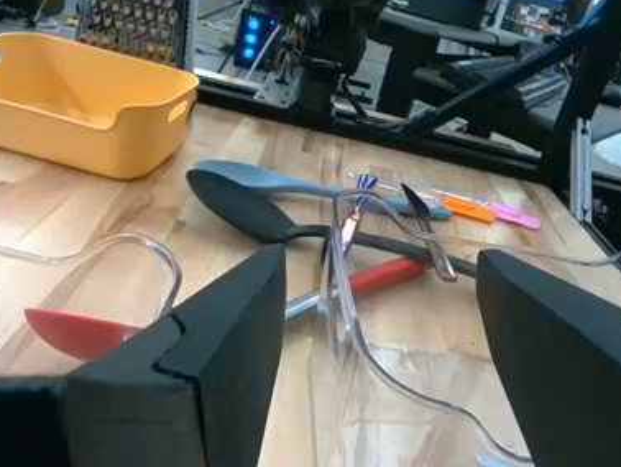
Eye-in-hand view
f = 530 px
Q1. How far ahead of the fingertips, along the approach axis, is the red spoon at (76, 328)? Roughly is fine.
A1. about 14 centimetres

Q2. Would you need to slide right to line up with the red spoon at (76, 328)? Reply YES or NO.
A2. NO

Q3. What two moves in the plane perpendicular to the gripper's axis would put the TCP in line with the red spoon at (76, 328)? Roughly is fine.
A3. left 15 centimetres, then down 12 centimetres

